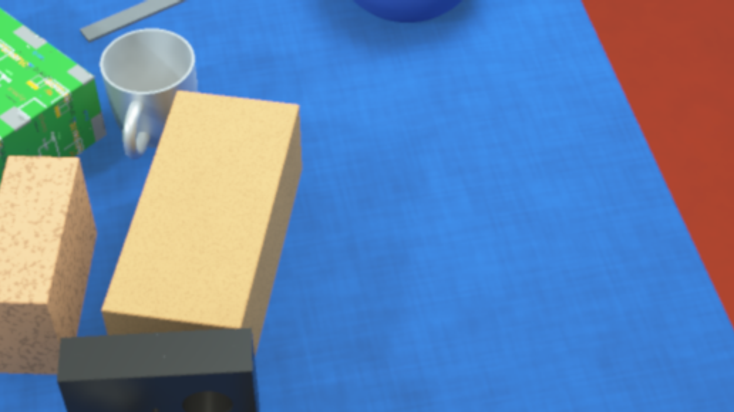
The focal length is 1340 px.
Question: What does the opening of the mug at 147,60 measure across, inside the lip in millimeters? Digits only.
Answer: 70

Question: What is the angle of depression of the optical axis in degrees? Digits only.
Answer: 50

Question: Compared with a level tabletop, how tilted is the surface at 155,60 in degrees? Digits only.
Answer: 87

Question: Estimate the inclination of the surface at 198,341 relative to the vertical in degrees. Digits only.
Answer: 90

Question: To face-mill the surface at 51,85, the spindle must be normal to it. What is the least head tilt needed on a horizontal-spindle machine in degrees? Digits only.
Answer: 90

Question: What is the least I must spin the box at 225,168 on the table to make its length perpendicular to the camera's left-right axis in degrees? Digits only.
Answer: 8

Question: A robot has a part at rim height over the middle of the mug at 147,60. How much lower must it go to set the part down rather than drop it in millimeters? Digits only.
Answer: 63

